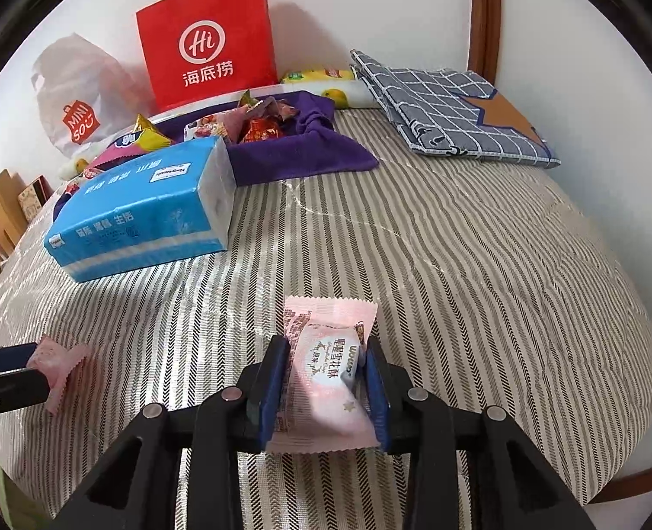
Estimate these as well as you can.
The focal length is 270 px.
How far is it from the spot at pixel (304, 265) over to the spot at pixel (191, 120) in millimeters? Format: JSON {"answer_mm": 351}
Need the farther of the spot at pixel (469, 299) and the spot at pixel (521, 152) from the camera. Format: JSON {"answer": "spot at pixel (521, 152)"}
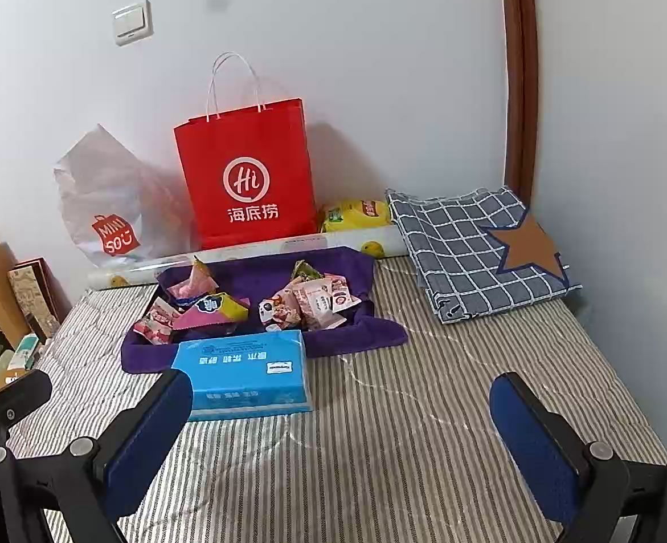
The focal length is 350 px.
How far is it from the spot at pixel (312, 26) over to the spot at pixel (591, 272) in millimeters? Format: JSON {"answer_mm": 704}
